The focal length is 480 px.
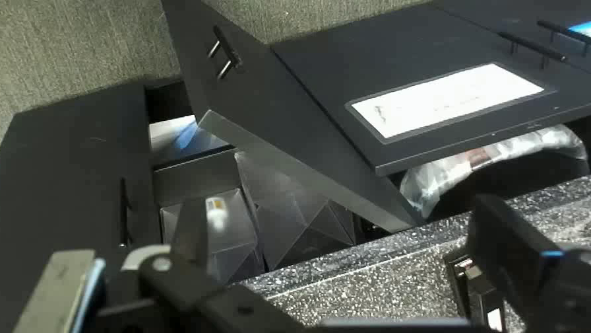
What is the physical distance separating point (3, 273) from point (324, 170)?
1.457 ft

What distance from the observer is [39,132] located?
963 mm

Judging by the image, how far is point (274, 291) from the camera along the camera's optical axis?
1.651 ft

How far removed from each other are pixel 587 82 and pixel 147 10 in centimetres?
89.5

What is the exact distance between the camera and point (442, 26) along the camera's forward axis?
112.7cm

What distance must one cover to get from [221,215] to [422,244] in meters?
0.395

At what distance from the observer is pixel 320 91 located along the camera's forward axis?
0.956 metres

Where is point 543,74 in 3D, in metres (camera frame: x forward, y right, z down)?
(0.863, 0.420, -0.156)

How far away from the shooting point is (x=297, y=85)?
984 millimetres

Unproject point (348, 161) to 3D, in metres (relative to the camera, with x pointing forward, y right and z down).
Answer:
(0.738, 0.079, -0.008)

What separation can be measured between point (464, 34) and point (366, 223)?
0.524 metres

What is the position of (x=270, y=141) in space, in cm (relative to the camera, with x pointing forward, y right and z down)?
(62.8, -3.4, -3.3)

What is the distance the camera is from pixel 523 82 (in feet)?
2.779

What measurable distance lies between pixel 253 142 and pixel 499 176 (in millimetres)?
414

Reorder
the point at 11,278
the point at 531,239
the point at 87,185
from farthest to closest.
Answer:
the point at 87,185, the point at 11,278, the point at 531,239

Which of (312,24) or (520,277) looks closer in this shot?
(520,277)

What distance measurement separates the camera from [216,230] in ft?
2.638

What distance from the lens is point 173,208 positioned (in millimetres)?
816

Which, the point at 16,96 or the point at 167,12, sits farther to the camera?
the point at 16,96

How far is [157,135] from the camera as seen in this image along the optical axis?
1.050 metres

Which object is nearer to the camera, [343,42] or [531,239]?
[531,239]

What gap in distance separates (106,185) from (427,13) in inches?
34.77

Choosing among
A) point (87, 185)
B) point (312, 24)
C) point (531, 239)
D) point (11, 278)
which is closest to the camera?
point (531, 239)
